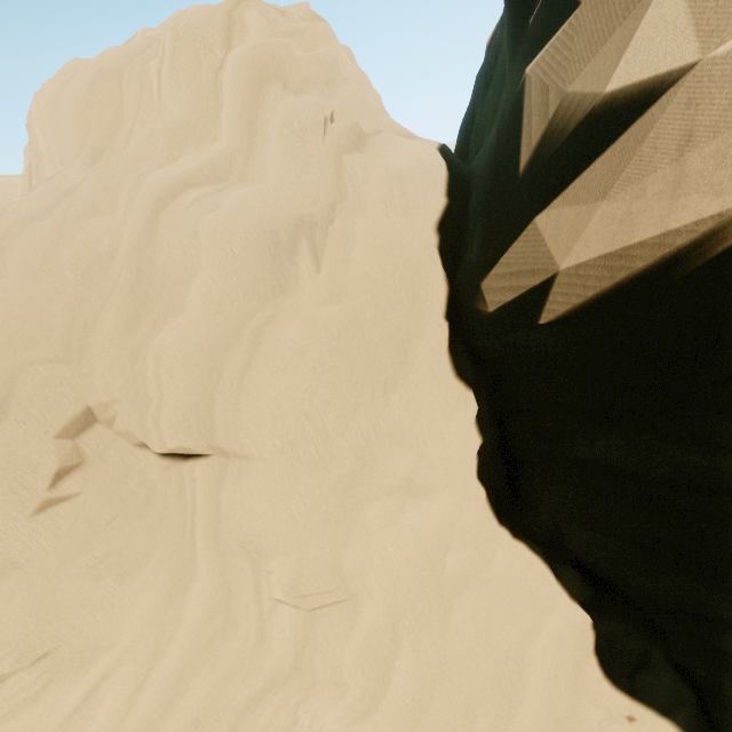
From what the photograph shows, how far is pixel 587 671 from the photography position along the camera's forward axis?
7.51 meters

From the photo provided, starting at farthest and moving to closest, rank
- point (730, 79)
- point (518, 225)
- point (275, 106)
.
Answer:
point (275, 106)
point (518, 225)
point (730, 79)

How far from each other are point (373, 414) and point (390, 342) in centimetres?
124

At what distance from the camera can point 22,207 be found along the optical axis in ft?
22.5

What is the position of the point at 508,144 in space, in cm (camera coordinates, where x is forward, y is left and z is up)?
(469, -182, 283)

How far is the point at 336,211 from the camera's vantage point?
6344mm

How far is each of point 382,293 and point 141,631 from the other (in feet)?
23.9

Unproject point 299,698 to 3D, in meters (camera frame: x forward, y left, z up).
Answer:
(6.25, 1.14, -5.68)

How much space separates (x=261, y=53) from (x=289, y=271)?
4.03m

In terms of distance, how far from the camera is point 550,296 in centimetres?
428

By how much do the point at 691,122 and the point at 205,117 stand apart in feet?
24.2

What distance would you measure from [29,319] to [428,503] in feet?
24.5

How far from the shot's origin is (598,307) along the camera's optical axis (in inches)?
160

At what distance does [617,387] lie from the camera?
216 inches

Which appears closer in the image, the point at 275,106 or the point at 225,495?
the point at 225,495

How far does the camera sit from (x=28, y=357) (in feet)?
19.7

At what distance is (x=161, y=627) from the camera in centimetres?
649

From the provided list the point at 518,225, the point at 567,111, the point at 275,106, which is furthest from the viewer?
the point at 275,106

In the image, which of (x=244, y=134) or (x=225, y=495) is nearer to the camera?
(x=225, y=495)

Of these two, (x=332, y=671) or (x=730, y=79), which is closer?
(x=730, y=79)

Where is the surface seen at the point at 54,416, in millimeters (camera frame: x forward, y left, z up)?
(6105, 5199, -849)

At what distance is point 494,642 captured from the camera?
6789mm

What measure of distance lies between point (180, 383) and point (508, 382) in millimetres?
6104
